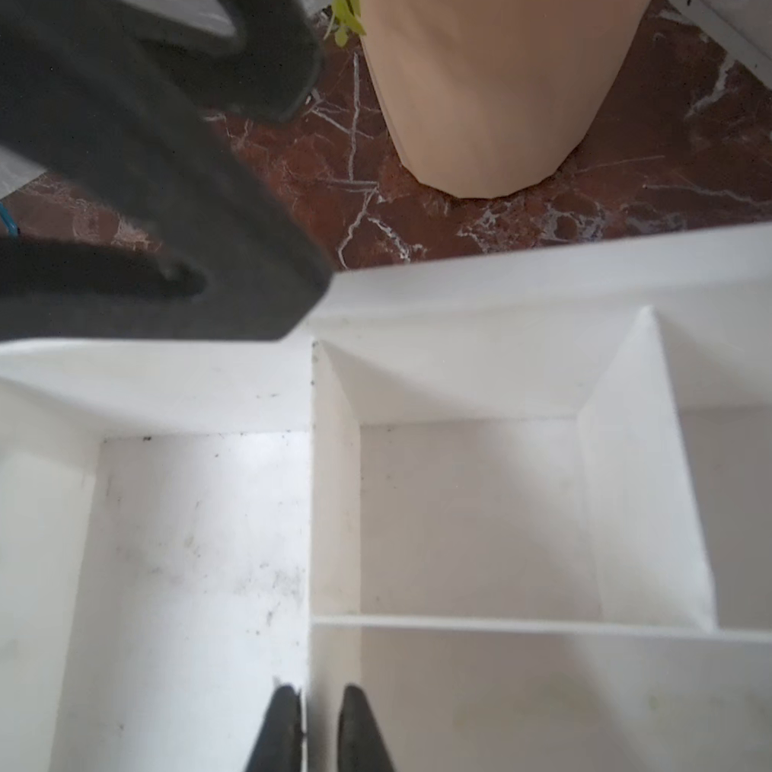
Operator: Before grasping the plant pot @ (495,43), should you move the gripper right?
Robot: Yep
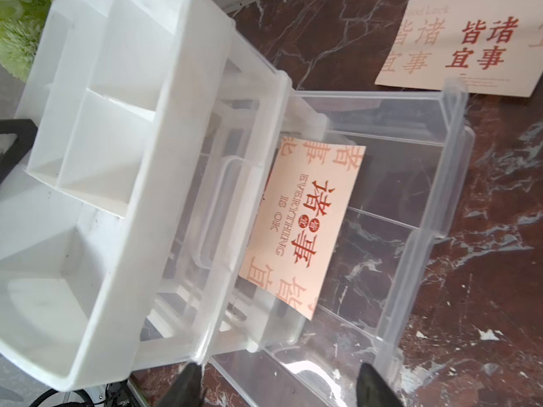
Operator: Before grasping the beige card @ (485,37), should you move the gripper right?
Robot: Yep
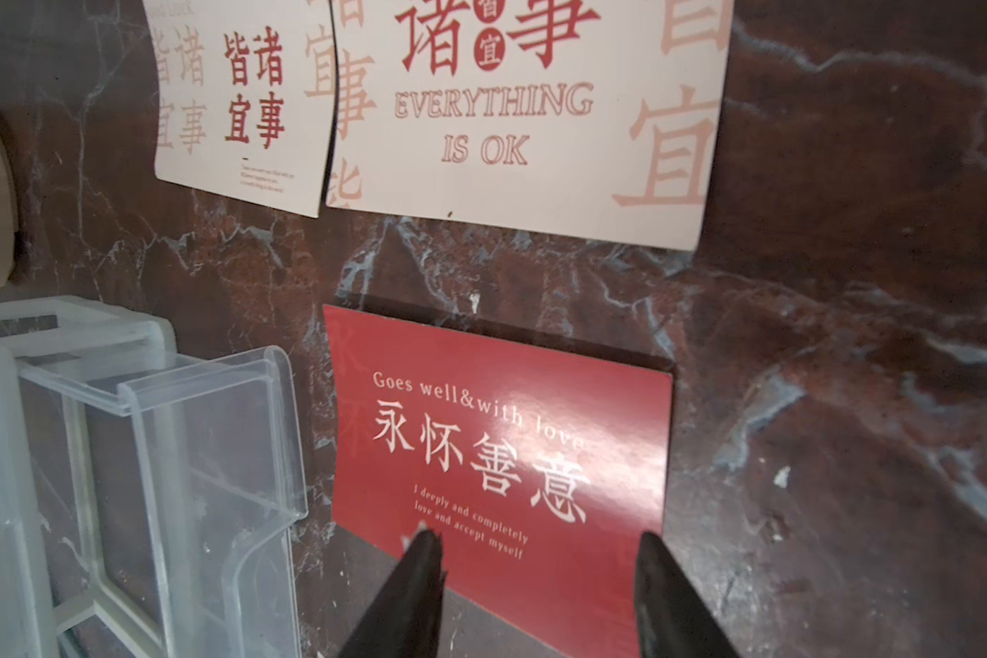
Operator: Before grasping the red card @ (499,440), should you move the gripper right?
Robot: Nope
